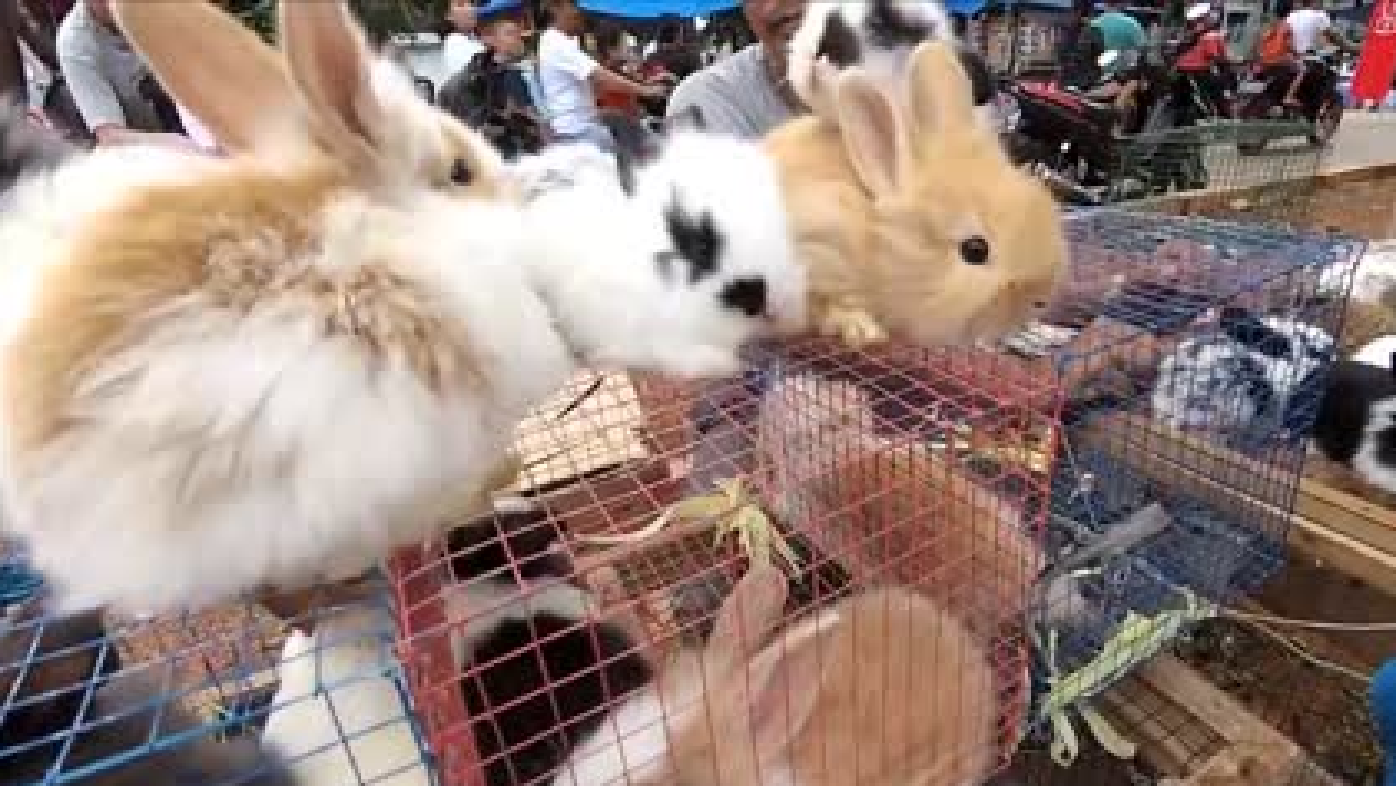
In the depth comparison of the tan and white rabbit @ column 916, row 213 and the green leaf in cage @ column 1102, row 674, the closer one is the tan and white rabbit.
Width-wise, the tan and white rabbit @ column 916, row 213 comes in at 0.12 meters.
